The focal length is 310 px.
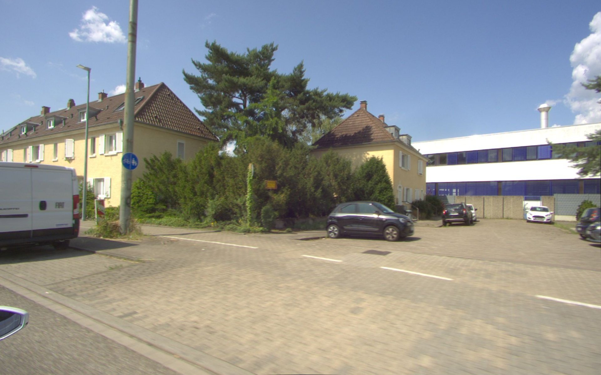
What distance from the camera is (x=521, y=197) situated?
32.1 m

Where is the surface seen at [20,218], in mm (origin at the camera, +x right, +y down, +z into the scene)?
(-6566, 580, 7197)

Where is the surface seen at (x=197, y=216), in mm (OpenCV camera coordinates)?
(-5557, 1217, 16474)

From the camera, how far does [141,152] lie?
20437 millimetres

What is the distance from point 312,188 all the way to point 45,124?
28.3 meters

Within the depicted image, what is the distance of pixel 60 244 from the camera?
8.46 metres

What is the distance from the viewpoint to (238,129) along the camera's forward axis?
22475 mm

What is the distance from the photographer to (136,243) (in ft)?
29.0

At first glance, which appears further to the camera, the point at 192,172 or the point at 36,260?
the point at 192,172

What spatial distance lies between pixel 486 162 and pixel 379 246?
3613cm

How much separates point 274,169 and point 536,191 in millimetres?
35253

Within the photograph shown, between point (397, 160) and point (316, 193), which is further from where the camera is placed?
point (397, 160)

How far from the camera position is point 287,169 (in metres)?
14.8

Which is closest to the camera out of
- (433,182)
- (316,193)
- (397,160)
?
(316,193)

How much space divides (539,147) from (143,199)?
135ft

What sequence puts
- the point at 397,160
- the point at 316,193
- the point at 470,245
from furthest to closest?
the point at 397,160, the point at 316,193, the point at 470,245

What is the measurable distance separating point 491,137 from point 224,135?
34.0 m

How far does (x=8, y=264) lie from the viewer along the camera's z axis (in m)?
6.41

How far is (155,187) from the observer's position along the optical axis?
58.6 ft

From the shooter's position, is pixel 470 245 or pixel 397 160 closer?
pixel 470 245

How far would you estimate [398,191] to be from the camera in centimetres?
2591

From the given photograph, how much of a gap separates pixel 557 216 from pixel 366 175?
2217 centimetres

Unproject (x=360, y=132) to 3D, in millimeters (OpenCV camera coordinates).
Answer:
(5390, -5298, 27709)
